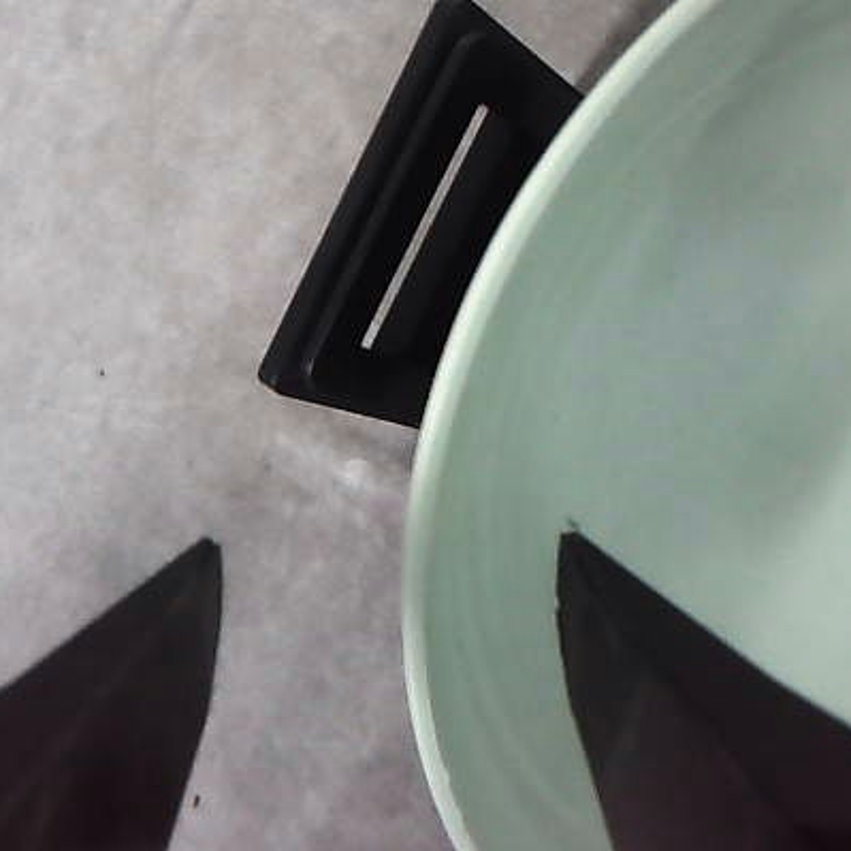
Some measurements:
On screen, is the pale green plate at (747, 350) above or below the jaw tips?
above

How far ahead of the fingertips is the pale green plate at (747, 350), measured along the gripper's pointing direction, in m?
0.039 m

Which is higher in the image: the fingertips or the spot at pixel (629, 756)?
the fingertips

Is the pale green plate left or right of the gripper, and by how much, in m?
right by 0.057 m

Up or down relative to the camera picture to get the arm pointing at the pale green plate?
up

